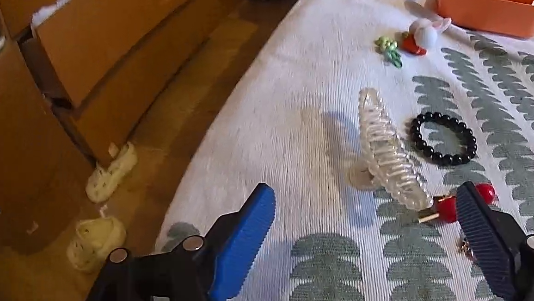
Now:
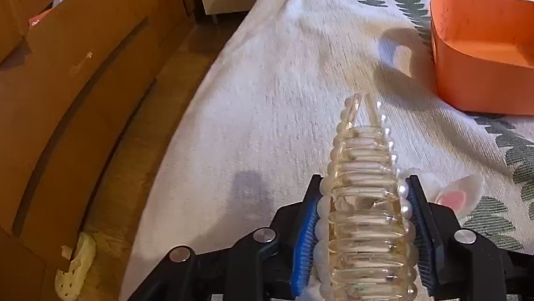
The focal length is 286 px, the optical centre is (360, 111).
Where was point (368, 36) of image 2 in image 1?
out of view
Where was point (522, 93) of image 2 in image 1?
[482, 13]
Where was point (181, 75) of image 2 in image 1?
[232, 35]
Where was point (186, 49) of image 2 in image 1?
[237, 17]
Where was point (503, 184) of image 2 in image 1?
[468, 49]
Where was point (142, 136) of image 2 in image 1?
[196, 75]
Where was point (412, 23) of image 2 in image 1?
out of view
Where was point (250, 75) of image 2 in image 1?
out of view
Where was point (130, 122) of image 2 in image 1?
[184, 64]
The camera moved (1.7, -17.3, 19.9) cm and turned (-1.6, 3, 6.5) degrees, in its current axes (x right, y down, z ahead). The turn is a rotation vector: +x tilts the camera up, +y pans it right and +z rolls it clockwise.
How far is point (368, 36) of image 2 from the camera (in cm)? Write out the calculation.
Match in image 1: out of view, so can't triangulate
Estimated depth: about 32.2 cm
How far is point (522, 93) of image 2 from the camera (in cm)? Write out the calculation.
Match in image 1: (482, 13)
Lens distortion: too large to triangulate
Estimated depth: about 21.6 cm
